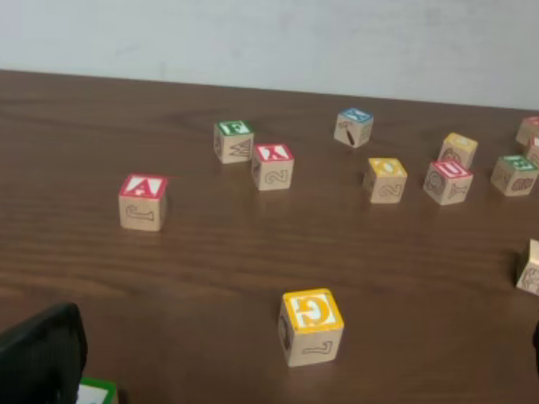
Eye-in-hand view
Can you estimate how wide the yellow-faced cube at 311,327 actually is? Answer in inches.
1.5 in
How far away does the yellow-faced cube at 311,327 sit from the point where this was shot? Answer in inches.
10.5 in
